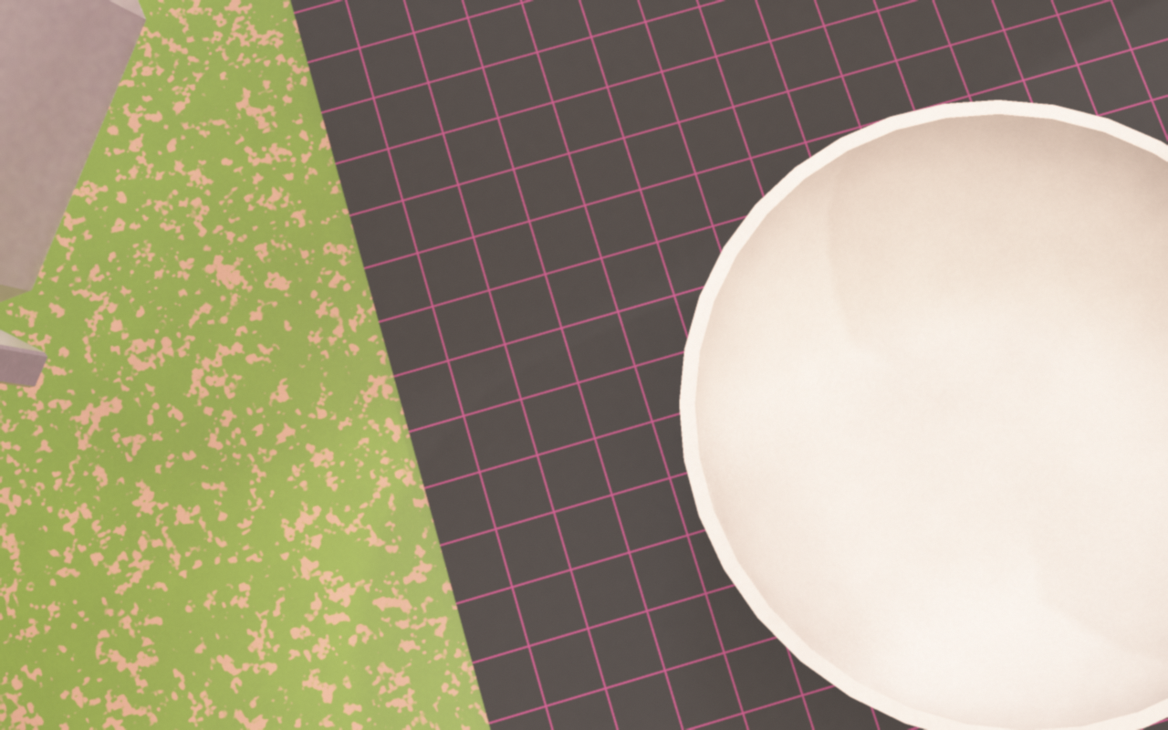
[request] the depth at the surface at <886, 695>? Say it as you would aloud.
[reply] thirty-four centimetres
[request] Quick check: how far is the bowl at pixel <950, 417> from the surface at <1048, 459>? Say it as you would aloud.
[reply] two centimetres
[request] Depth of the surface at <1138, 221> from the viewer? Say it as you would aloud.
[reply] thirty-eight centimetres
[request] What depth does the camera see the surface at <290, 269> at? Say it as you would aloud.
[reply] forty centimetres
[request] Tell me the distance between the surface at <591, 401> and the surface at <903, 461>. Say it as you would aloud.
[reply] seven centimetres
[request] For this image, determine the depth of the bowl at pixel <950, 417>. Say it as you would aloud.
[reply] thirty-nine centimetres
